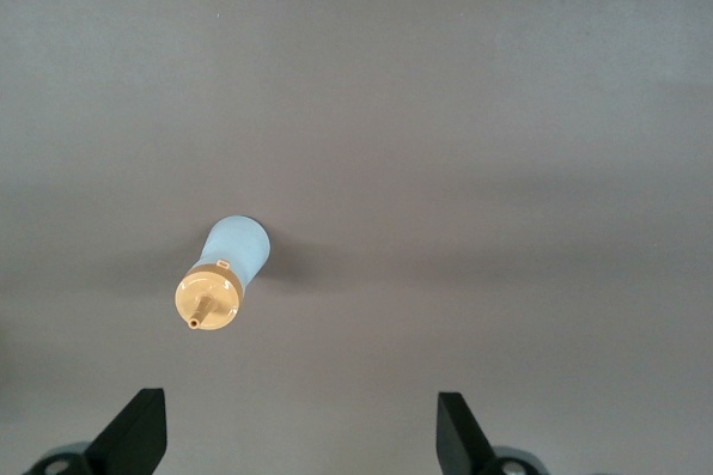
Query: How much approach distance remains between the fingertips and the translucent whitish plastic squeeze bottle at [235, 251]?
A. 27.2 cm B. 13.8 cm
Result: A.
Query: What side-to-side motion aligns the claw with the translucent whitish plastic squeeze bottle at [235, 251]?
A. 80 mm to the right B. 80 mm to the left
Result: B.
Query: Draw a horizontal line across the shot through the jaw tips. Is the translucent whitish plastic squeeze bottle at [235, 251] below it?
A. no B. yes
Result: A.
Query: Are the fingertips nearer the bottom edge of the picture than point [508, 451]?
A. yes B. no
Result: B.
